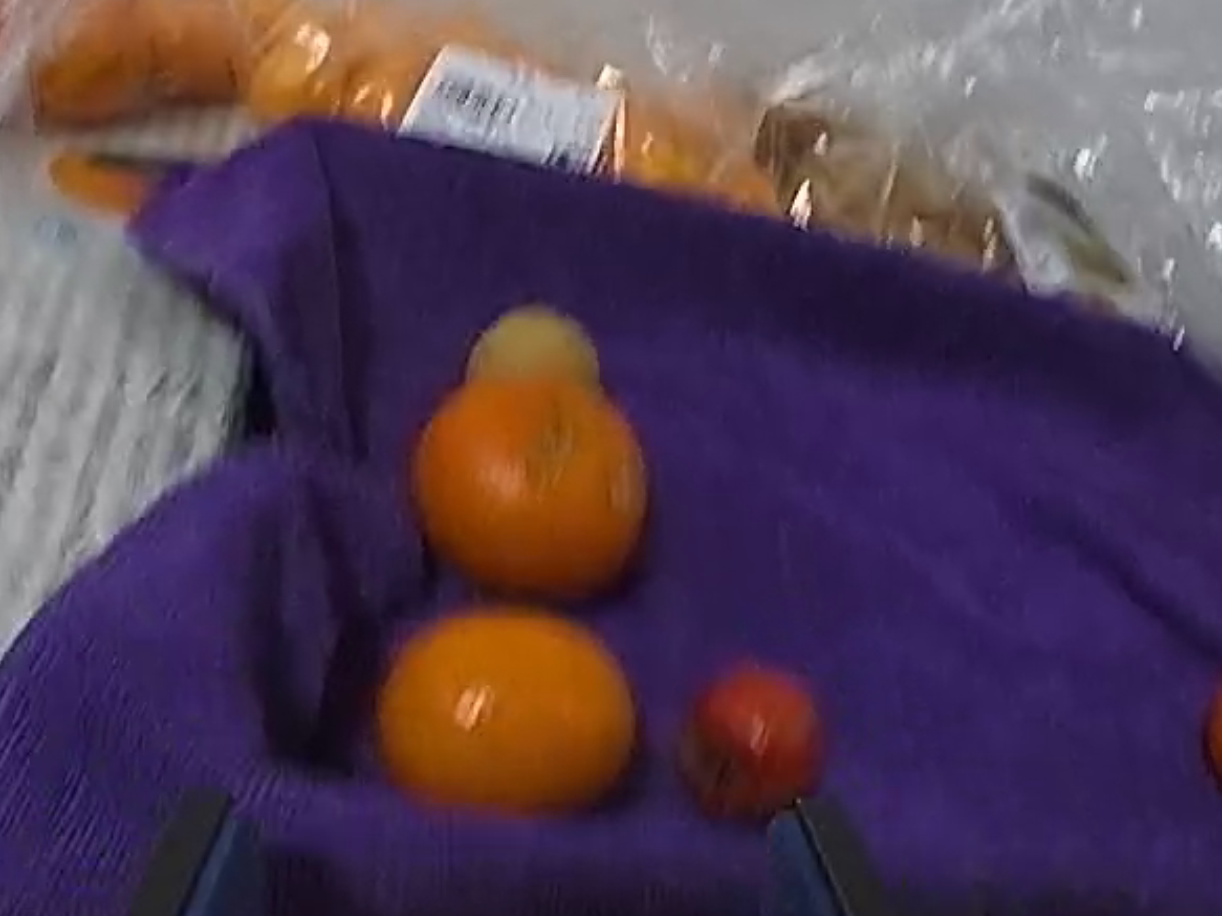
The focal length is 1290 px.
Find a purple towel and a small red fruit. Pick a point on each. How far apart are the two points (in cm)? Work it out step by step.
Purple towel: at (870, 386), depth ≈ 33.7 cm
Small red fruit: at (749, 743), depth ≈ 19.0 cm
Difference across the image ≈ 9.0 cm
Depth difference = 33.7 − 19.0 = 14.7 cm
Distance = √(difference across the image² + depth difference²) = √(9.0² + 14.7²) = 17.2 cm
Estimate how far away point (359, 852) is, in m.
0.140
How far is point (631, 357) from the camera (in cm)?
31.2
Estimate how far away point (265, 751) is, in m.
0.150
